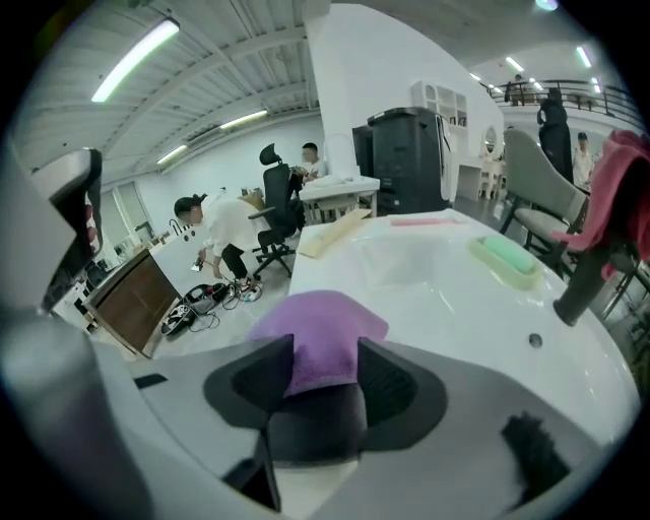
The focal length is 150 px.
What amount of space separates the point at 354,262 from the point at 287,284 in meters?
1.24

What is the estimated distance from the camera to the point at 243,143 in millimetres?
3304

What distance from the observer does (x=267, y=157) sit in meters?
1.21

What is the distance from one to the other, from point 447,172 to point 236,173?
4979mm

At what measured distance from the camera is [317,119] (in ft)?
10.52

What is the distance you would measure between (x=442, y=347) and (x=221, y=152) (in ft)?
18.32

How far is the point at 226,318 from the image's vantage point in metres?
1.13

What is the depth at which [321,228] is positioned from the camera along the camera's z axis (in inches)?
13.08

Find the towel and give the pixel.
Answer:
(319, 330)

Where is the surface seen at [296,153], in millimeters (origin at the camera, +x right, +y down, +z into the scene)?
(-882, -2967, 3643)

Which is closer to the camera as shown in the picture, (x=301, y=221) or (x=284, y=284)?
(x=284, y=284)

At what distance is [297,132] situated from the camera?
131.15 inches

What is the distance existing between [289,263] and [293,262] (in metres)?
0.04

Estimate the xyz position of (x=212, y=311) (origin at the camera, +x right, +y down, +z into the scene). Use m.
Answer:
(-1.087, 0.467, 1.203)

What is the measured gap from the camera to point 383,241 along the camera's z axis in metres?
0.27

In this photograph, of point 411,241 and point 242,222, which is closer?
point 411,241

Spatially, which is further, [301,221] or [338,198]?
[301,221]

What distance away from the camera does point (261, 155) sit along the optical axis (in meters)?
1.24
